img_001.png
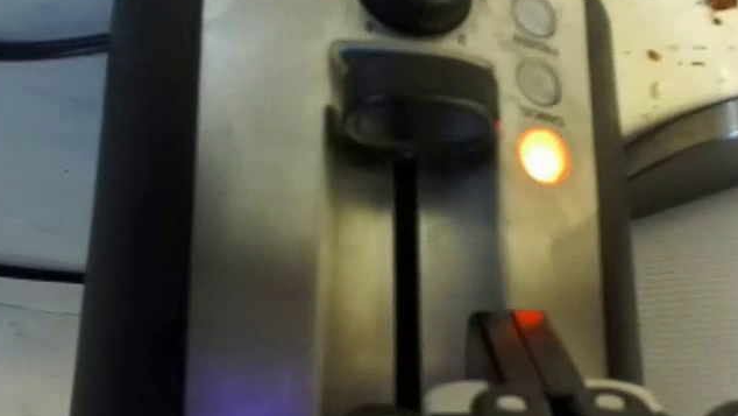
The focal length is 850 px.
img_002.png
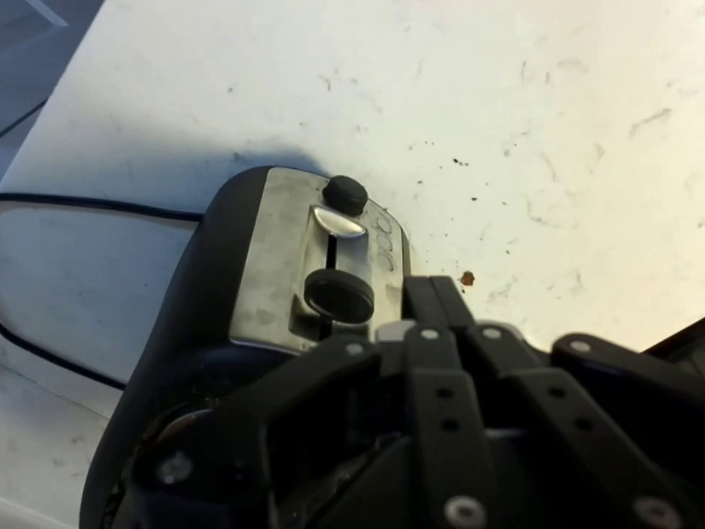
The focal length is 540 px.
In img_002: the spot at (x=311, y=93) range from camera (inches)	14
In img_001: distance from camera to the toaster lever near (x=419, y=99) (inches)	8
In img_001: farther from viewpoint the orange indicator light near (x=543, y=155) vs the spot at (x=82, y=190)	spot at (x=82, y=190)
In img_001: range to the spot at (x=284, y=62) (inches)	8
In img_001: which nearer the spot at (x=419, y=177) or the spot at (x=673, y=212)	spot at (x=419, y=177)
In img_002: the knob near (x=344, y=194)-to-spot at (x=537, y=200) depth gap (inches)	2
